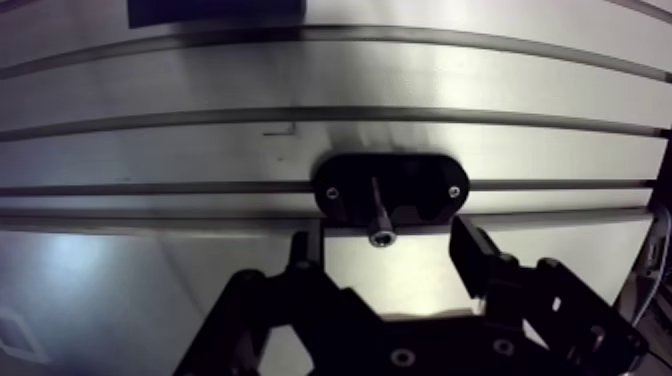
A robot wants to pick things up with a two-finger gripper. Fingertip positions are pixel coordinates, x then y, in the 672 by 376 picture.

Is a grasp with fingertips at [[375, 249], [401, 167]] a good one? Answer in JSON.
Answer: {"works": true}

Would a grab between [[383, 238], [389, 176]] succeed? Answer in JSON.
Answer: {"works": true}

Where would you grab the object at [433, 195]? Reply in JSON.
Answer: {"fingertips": [[372, 250], [398, 165]]}

